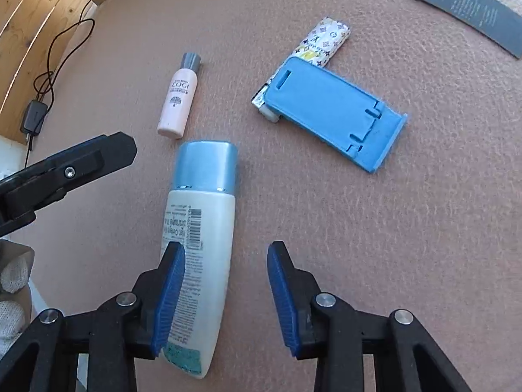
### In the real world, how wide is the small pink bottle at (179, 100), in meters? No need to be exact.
Looks like 0.02 meters.

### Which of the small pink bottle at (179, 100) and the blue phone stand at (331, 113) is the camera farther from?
The small pink bottle is the more distant one.

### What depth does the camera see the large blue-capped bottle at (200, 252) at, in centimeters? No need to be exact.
It's roughly 13 centimeters from the lens.

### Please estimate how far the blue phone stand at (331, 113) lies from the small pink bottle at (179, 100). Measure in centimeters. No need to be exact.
Just about 11 centimeters.

